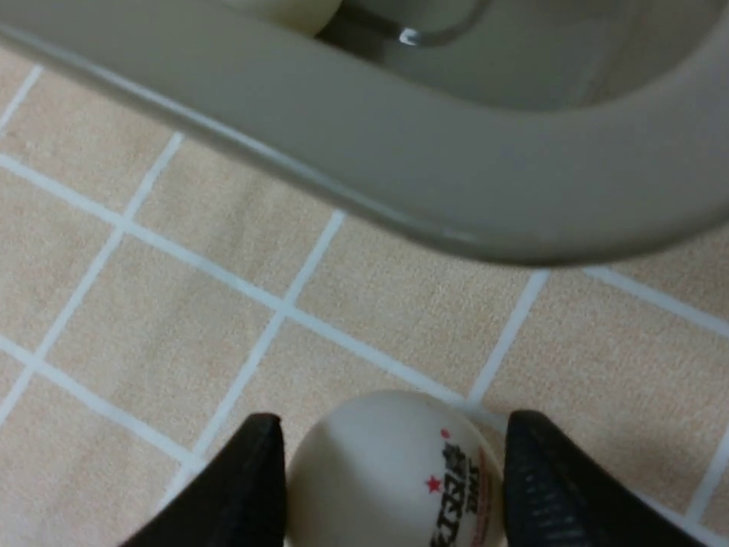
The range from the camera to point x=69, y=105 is 7.2 inches.
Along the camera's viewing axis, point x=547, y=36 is 6.5 inches out.
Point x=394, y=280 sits 6.2 inches from the camera.
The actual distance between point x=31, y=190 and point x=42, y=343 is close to 1.6 inches.
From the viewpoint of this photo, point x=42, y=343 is 6.5 inches away.
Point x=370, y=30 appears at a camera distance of 6.8 inches.
